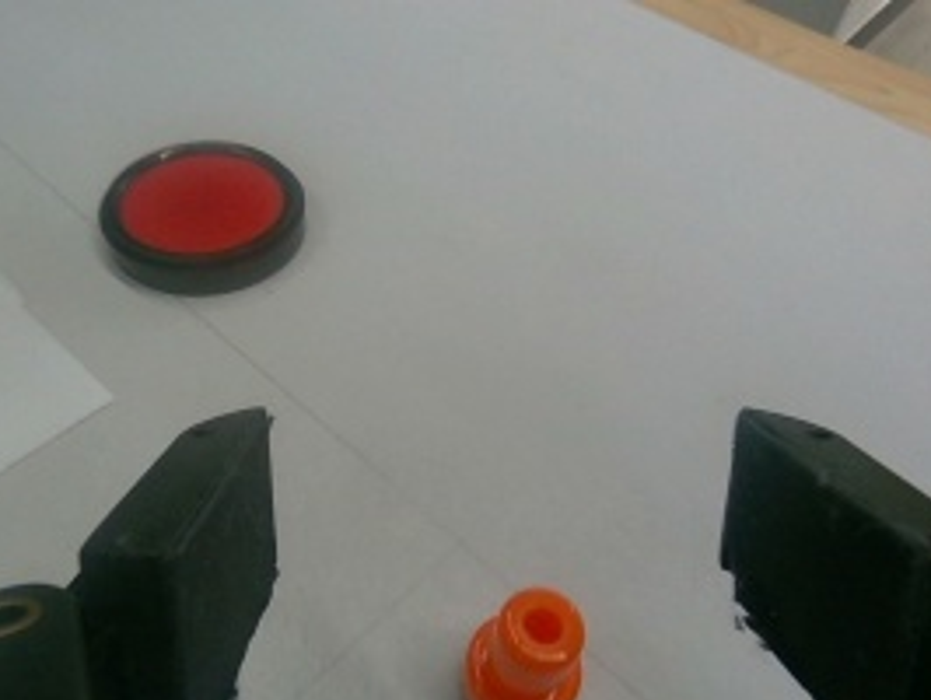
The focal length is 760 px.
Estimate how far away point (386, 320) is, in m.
0.247
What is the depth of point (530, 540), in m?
0.202
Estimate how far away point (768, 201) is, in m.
0.296
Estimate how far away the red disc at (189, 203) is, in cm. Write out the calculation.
Actual span ~ 5.5 cm
Opposite edges: (120, 203), (285, 203)
Span in pixels = 285 - 120 = 165 px
Distance from the camera = focal length * actual span / span in pixels = 760 * 5.5 / 165 = 25.3 cm
